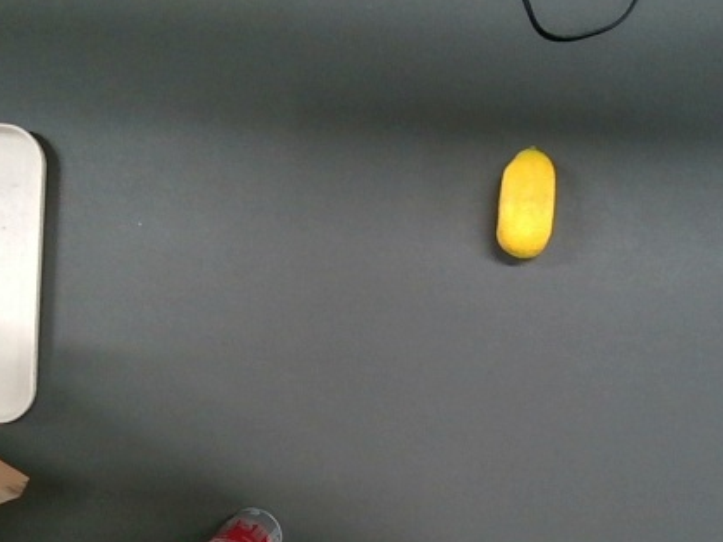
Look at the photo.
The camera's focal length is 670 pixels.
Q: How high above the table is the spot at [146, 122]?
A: 0 millimeters
